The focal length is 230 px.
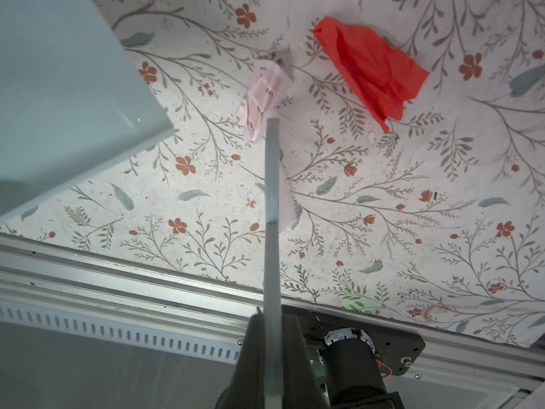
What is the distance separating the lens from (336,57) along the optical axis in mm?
159

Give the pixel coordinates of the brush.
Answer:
(272, 177)

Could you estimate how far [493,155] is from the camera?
0.205m

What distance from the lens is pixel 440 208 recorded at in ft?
0.746

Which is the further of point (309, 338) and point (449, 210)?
point (309, 338)

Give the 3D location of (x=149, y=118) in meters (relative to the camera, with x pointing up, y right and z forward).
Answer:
(0.037, -0.057, 0.105)

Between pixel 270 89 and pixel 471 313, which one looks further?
pixel 471 313

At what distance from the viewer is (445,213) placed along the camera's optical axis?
0.230 meters

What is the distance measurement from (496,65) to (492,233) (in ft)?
0.510

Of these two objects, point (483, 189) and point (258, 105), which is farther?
point (483, 189)

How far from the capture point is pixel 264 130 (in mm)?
199

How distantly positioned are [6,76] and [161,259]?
0.645 feet

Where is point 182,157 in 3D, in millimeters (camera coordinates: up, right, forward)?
(40, -83, 211)

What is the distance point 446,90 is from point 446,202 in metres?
0.099

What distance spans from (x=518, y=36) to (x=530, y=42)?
0.011 m

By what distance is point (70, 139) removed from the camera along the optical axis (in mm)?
105

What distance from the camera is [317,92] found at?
187mm

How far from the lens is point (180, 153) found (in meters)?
0.209
